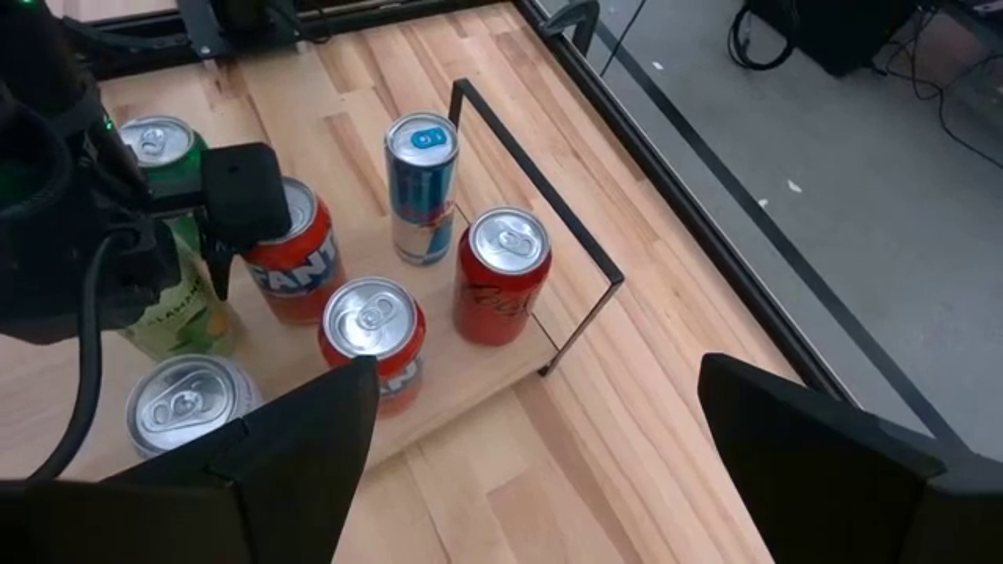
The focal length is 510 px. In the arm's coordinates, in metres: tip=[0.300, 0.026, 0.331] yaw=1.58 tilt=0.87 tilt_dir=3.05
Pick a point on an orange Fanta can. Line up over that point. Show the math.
Orange Fanta can: pixel (298, 249)
Going straight down, the gripper lands at: (459, 513)
Error right in the image ≈ -0.119 m
Error up in the image ≈ 0.141 m
Image right, in the arm's axes = (cos(yaw), sin(yaw)) = (cos(1.58), sin(1.58)) = (-0.009, 1.000)
Image up, in the arm's axes = (-sin(yaw), cos(yaw)) = (-1.000, -0.009)
Move = error right * image right + error up * image up = -0.119 * (-0.009, 1.000) + 0.141 * (-1.000, -0.009) = (-0.140, -0.120) m
New position = tip + move = (0.300, 0.026) + (-0.140, -0.120) = (0.160, -0.094) m
Distance to move = sqrt((-0.140)^2 + (-0.120)^2) = 0.184 m
Lined up already (within 0.02 m)? 0.184 >= 0.02, so no
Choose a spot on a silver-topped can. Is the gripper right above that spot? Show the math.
Silver-topped can: pixel (187, 398)
Going straight down, the gripper lands at: (459, 513)
Error right in the image ≈ -0.157 m
Error up in the image ≈ 0.039 m
Image right, in the arm's axes = (cos(yaw), sin(yaw)) = (cos(1.58), sin(1.58)) = (-0.009, 1.000)
Image up, in the arm's axes = (-sin(yaw), cos(yaw)) = (-1.000, -0.009)
Move = error right * image right + error up * image up = -0.157 * (-0.009, 1.000) + 0.039 * (-1.000, -0.009) = (-0.038, -0.157) m
New position = tip + move = (0.300, 0.026) + (-0.038, -0.157) = (0.262, -0.131) m
Distance to move = sqrt((-0.038)^2 + (-0.157)^2) = 0.162 m
Lined up (within 0.02 m)? 0.162 >= 0.02, so no
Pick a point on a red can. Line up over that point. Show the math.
Red can: pixel (502, 274)
Going straight down, the gripper lands at: (459, 513)
Error right in the image ≈ 0.013 m
Error up in the image ≈ 0.129 m
Image right, in the arm's axes = (cos(yaw), sin(yaw)) = (cos(1.58), sin(1.58)) = (-0.009, 1.000)
Image up, in the arm's axes = (-sin(yaw), cos(yaw)) = (-1.000, -0.009)
Move = error right * image right + error up * image up = 0.013 * (-0.009, 1.000) + 0.129 * (-1.000, -0.009) = (-0.129, 0.012) m
New position = tip + move = (0.300, 0.026) + (-0.129, 0.012) = (0.171, 0.038) m
Distance to move = sqrt((-0.129)^2 + 0.012^2) = 0.130 m
Lined up already (within 0.02 m)? 0.130 >= 0.02, so no
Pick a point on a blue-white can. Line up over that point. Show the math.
Blue-white can: pixel (419, 179)
Going straight down, the gripper lands at: (459, 513)
Error right in the image ≈ -0.046 m
Error up in the image ≈ 0.204 m
Image right, in the arm's axes = (cos(yaw), sin(yaw)) = (cos(1.58), sin(1.58)) = (-0.009, 1.000)
Image up, in the arm's axes = (-sin(yaw), cos(yaw)) = (-1.000, -0.009)
Move = error right * image right + error up * image up = -0.046 * (-0.009, 1.000) + 0.204 * (-1.000, -0.009) = (-0.204, -0.048) m
New position = tip + move = (0.300, 0.026) + (-0.204, -0.048) = (0.096, -0.022) m
Distance to move = sqrt((-0.204)^2 + (-0.048)^2) = 0.210 m
Lined up already (within 0.02 m)? 0.210 >= 0.02, so no
